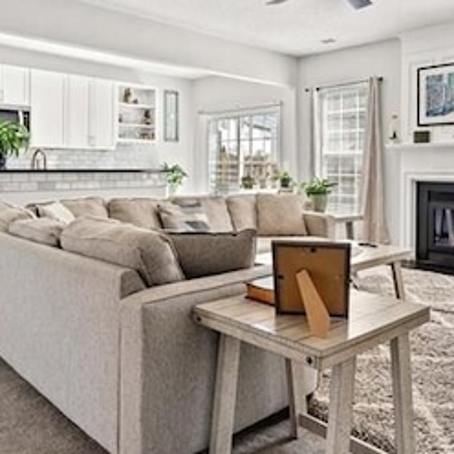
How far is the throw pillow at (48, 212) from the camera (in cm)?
342.8
